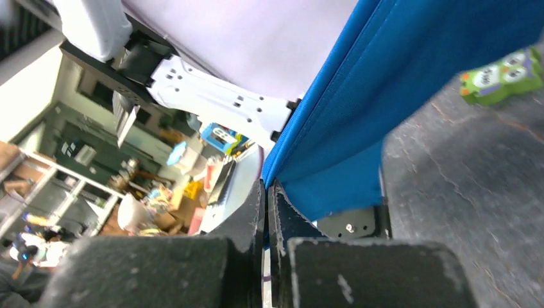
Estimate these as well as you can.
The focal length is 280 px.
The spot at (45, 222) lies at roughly 2902 mm from the camera.
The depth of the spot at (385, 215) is 348 mm.
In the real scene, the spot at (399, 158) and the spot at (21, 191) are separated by 3774 mm, point to point.
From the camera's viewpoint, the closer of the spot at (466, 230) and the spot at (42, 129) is the spot at (466, 230).
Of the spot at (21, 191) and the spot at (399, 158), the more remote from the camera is the spot at (21, 191).
